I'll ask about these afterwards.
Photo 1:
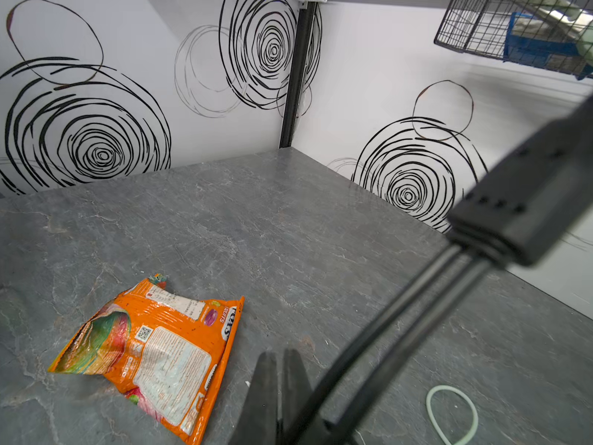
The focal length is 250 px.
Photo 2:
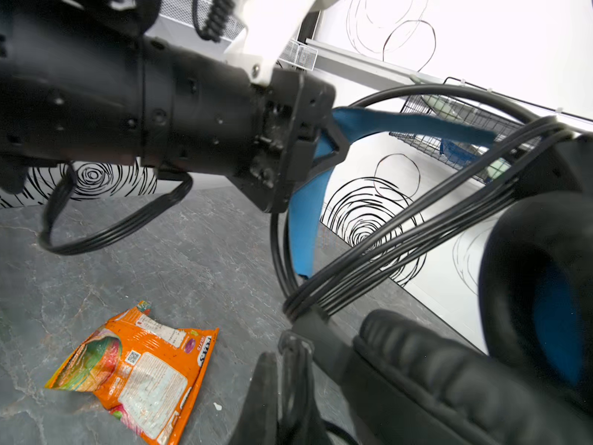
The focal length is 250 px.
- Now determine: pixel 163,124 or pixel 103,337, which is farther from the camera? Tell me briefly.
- Out of pixel 163,124 and pixel 103,337, the one further from the camera is pixel 103,337.
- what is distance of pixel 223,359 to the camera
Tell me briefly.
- The range from the camera to pixel 223,359 is 35.0 centimetres.
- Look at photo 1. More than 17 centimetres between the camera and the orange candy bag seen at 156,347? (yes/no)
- Yes
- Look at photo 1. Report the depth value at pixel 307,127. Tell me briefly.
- The z-distance from the camera to pixel 307,127 is 83.3 centimetres.
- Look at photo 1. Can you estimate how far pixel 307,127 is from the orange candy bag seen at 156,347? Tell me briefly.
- From the orange candy bag seen at 156,347 to pixel 307,127 it is 75.3 centimetres.
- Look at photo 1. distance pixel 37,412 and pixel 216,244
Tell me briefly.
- Measured in 3D, the distance from pixel 37,412 to pixel 216,244 is 25.6 centimetres.
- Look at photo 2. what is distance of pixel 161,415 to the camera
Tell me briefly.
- The distance from the camera to pixel 161,415 is 25.7 centimetres.
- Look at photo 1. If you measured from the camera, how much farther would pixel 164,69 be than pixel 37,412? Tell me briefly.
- The distance from the camera to pixel 164,69 exceeds that to pixel 37,412 by 32.3 centimetres.
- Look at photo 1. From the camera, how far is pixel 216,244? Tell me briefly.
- Pixel 216,244 sits 40.5 centimetres from the camera.
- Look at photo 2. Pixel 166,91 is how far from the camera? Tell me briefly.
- Pixel 166,91 has a depth from the camera of 10.2 centimetres.
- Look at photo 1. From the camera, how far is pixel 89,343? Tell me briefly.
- Seen from the camera, pixel 89,343 lies at a depth of 21.8 centimetres.
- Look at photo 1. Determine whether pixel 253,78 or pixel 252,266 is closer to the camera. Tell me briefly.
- The nearer to the camera, of pixel 253,78 and pixel 252,266, is pixel 252,266.
